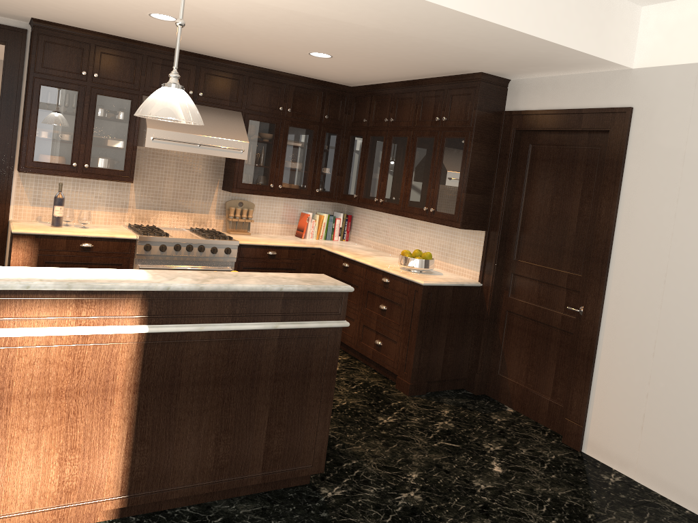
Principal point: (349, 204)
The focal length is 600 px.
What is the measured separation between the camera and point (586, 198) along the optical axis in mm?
4309

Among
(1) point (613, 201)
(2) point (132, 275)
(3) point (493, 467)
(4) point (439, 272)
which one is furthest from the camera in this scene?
(4) point (439, 272)

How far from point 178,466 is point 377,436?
5.06 feet

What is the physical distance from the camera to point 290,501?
3017 millimetres

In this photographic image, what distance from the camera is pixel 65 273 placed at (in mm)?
2562

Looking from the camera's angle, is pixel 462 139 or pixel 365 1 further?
pixel 462 139

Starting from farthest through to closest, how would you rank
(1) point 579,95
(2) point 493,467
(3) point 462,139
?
(3) point 462,139
(1) point 579,95
(2) point 493,467

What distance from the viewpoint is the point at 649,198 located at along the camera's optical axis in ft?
12.5

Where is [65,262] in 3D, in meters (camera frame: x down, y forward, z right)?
(0.47, 4.90, -2.31)

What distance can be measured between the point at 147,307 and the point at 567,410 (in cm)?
312

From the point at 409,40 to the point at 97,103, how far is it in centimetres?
284

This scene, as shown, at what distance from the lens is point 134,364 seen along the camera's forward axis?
102 inches

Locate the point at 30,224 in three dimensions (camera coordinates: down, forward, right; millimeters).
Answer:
(165, 5045, -2671)

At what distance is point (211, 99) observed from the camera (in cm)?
568

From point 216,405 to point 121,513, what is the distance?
61cm

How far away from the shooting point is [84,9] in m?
4.29

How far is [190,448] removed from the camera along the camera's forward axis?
9.08 feet

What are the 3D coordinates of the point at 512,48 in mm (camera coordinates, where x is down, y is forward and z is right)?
(-999, 3850, 1049)

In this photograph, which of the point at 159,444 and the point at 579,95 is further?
the point at 579,95

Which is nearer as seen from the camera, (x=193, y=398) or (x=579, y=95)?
(x=193, y=398)

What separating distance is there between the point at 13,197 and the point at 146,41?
1.77 metres

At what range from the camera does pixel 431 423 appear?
423 cm

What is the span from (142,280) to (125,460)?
787 millimetres
